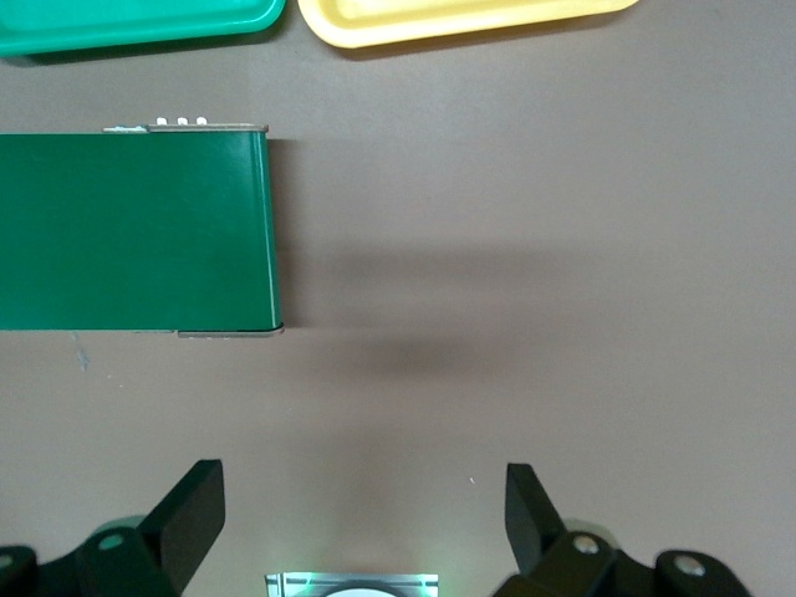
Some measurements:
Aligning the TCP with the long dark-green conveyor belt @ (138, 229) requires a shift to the left.
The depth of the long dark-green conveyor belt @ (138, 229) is 358 mm.
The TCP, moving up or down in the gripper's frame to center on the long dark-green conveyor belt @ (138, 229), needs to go 90 mm up.
